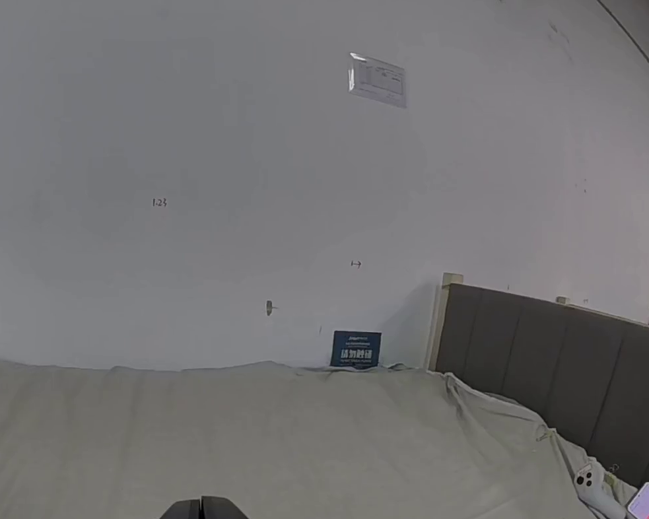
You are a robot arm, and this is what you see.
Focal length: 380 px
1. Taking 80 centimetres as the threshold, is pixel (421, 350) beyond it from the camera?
Yep.
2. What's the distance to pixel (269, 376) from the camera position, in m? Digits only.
0.944
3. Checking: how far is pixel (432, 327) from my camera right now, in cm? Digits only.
131.1
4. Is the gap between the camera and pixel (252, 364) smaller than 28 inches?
Nope.
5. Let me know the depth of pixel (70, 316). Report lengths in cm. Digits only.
85.9
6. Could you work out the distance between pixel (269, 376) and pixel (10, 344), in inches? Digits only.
30.0
